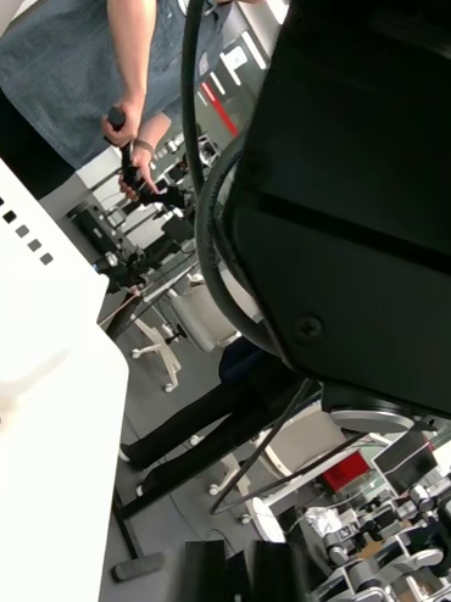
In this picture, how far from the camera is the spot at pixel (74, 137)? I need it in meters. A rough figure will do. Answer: 1.3 meters.
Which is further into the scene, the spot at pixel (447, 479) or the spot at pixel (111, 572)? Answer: The spot at pixel (447, 479).
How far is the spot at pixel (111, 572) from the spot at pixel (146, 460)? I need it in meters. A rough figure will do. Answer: 0.6 meters.
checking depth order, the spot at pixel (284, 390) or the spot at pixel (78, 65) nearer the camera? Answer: The spot at pixel (78, 65).
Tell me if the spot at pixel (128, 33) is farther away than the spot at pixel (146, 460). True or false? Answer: False.
